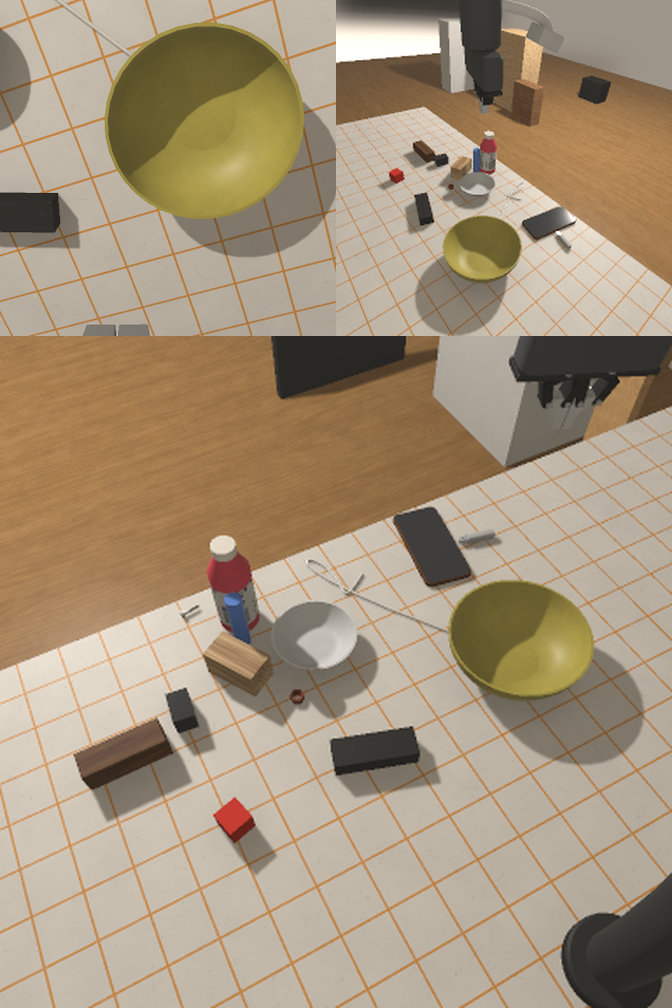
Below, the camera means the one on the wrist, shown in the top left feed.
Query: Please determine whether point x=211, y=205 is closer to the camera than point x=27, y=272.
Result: Yep
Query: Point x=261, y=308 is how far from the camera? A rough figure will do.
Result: 21 inches
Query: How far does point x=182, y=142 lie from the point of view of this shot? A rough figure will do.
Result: 18 inches
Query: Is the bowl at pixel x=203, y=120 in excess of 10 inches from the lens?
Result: Yep
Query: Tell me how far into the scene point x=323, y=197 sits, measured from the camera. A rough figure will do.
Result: 19 inches
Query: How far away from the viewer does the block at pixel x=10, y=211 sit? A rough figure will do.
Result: 19 inches
